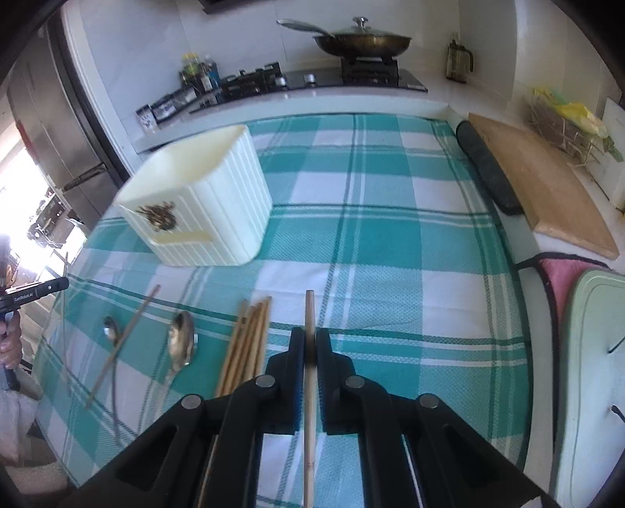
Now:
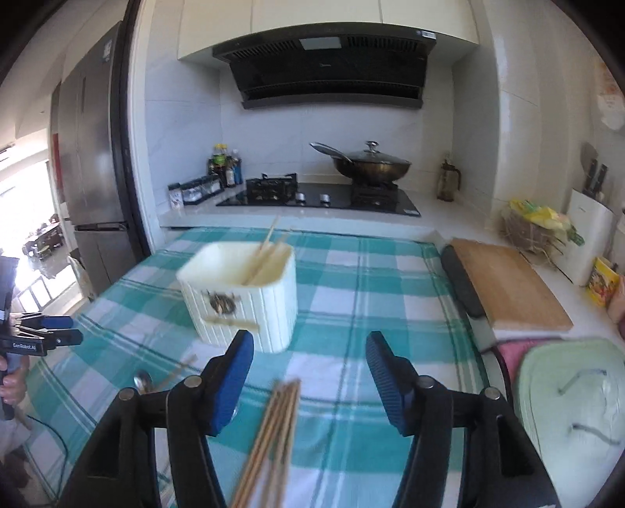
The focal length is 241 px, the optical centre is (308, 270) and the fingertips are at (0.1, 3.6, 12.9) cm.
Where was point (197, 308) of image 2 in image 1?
[142, 229]
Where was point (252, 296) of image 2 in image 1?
[185, 199]
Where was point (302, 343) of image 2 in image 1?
[276, 247]
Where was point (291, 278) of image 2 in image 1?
[250, 166]
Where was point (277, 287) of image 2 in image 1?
[216, 181]
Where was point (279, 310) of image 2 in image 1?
[229, 209]
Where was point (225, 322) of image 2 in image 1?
[174, 238]
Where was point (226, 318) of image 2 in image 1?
[172, 233]
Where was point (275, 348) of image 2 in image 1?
[241, 258]
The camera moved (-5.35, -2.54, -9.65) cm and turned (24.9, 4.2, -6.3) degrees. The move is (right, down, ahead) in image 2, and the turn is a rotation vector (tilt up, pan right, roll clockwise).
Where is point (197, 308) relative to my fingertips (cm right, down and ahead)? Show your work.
Same point in image 1: (142, 229)
Lens distortion: too large to triangulate
Depth by eye ~ 31.8 cm
Right of the camera ~ -15.9 cm
Down from the camera ~ 5.5 cm
Offset = (right, down, depth) - fingertips = (-15.9, 5.5, 31.8) - (0.1, 3.6, 12.9) = (-16.0, 1.9, 18.9) cm
Would the fingertips close on that exact spot? no
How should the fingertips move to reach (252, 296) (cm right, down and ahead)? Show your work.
Same point in image 1: (185, 199)
Lens distortion: too large to triangulate
Depth by eye ~ 29.2 cm
Right of the camera ~ -6.9 cm
Down from the camera ~ 3.3 cm
Offset = (right, down, depth) - fingertips = (-6.9, 3.3, 29.2) - (0.1, 3.6, 12.9) = (-7.0, -0.3, 16.3) cm
Would the fingertips close on that exact spot? no
